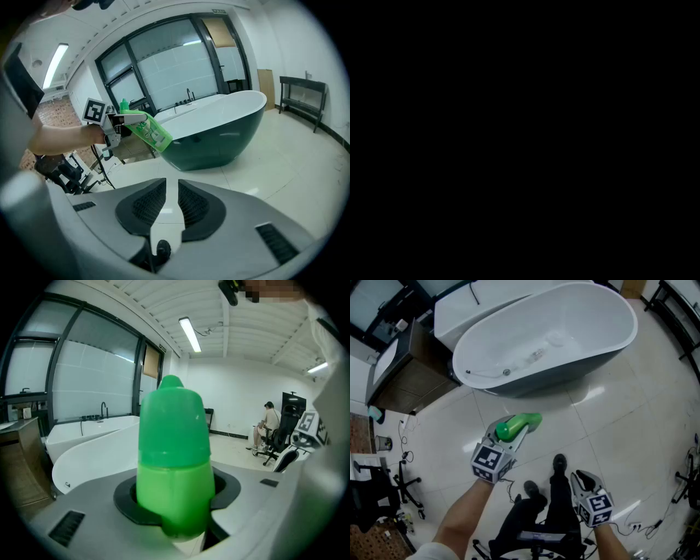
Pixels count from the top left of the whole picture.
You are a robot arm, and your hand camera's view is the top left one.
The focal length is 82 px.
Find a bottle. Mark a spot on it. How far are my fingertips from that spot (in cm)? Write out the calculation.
Where the fingertips would meet: at (168, 178), depth ≈ 10.7 cm
Bottle: at (144, 131), depth ≈ 27.5 cm
Ahead = object depth − fingertip depth = 27.5 − 10.7 = 16.8 cm
Right of the fingertips ≈ -9.4 cm
Down from the fingertips ≈ -8.2 cm
Straight-line distance = √(ahead² + right² + down²) = √(16.8² + (-9.4)² + (-8.2)²) = 20.9 cm
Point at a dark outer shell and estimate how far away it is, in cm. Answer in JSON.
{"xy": [235, 126], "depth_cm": 47.7}
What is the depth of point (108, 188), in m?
1.024
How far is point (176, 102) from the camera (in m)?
1.760
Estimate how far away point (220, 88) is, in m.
1.495
